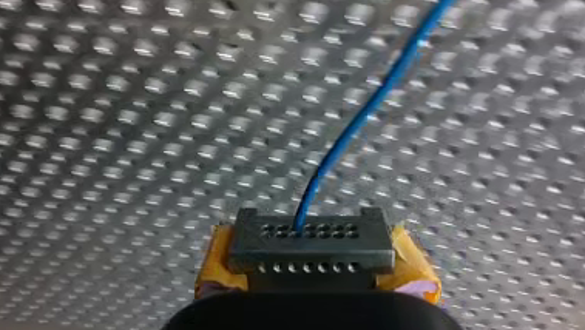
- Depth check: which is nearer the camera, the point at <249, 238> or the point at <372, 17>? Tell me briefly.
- Closer: the point at <249, 238>
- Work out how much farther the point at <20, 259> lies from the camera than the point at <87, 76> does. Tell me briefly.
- Something like 10.6 centimetres.
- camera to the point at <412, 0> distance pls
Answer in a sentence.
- That's 19.9 centimetres.
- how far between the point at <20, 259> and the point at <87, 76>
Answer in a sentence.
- I'd say 18.3 centimetres.
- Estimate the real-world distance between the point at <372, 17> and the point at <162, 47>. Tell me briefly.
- Estimated: 9.9 centimetres.
